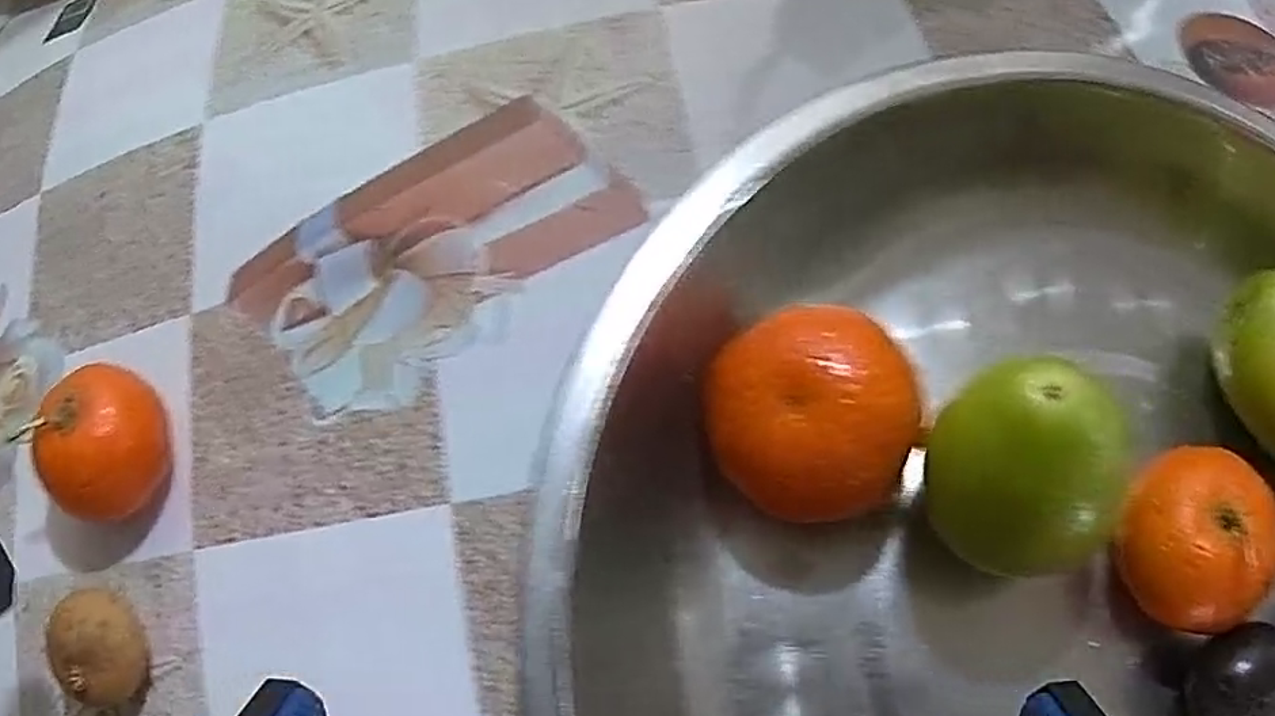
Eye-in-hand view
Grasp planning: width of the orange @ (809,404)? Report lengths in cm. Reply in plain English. The estimated width of the orange @ (809,404) is 3.8 cm.
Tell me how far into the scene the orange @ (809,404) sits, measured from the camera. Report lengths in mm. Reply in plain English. The z-distance from the camera to the orange @ (809,404) is 135 mm.
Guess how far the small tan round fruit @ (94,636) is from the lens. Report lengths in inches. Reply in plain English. Measured from the camera, the small tan round fruit @ (94,636) is 5.7 in away.
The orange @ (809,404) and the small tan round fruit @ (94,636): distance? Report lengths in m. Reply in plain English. The distance from the orange @ (809,404) to the small tan round fruit @ (94,636) is 0.153 m.
